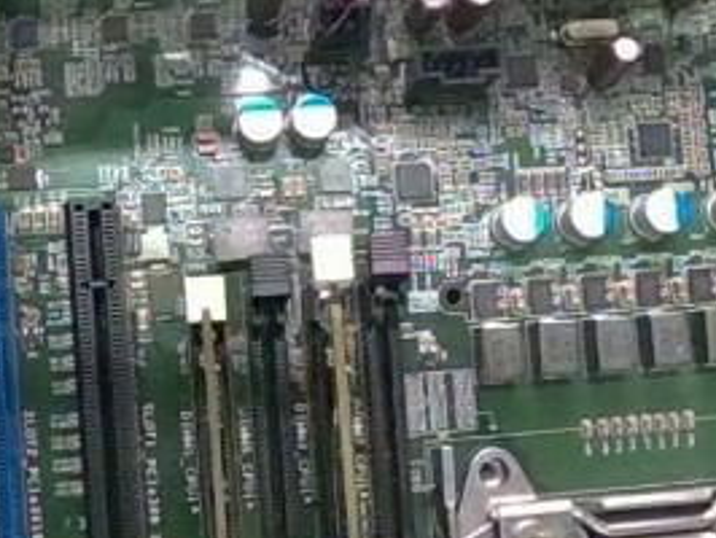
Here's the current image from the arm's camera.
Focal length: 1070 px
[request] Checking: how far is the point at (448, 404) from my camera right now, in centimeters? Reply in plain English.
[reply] The distance from the camera to the point at (448, 404) is 19.3 centimeters.
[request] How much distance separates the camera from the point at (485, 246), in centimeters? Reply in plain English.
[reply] The point at (485, 246) lies at roughly 19.7 centimeters from the camera.
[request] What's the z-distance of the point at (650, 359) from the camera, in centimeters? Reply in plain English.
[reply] From where the picture was taken, the point at (650, 359) is about 19.4 centimeters away.
